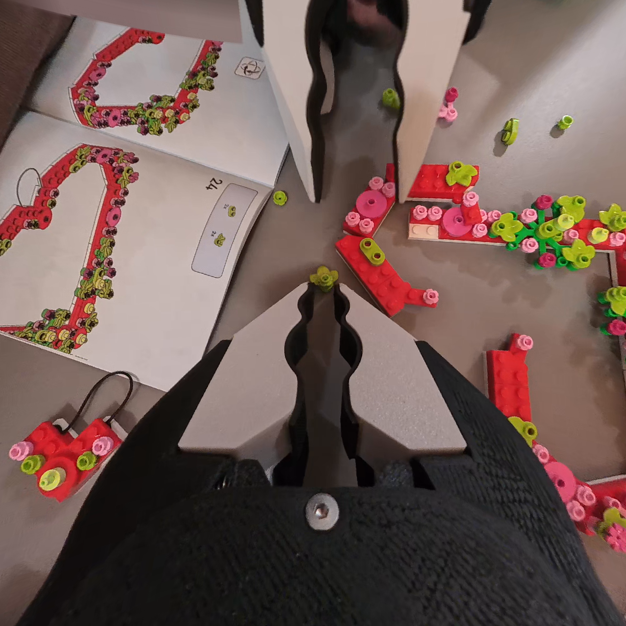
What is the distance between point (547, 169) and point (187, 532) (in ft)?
0.768

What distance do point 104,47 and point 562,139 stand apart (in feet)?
0.959

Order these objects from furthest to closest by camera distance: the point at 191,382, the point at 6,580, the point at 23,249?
the point at 23,249 > the point at 6,580 > the point at 191,382

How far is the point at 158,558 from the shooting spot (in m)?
0.046

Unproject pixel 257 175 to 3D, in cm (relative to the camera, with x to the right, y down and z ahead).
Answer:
(-3.1, -7.9, 16.8)

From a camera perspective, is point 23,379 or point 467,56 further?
point 467,56

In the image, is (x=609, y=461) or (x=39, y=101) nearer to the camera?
(x=609, y=461)

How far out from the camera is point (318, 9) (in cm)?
11.5

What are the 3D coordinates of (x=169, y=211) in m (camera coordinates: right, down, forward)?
(-0.077, -0.054, 0.158)

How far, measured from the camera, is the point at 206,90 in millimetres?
180

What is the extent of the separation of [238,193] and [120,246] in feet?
0.224

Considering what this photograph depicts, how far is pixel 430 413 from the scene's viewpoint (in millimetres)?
71

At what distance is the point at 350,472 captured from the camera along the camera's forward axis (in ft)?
0.453

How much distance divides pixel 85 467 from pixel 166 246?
4.21 inches

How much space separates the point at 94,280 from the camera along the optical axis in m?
0.157

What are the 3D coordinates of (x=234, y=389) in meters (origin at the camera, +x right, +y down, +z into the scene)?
(-0.021, 0.021, 0.080)

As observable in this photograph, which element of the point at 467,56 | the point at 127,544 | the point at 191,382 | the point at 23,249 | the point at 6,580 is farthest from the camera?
the point at 467,56

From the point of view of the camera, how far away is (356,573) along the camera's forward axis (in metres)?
0.043

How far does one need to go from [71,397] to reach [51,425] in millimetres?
14

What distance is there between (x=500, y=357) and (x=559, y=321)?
0.047m

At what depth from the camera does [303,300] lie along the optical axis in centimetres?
12.0

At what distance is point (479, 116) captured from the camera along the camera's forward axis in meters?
0.175

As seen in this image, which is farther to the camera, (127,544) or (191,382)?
(191,382)
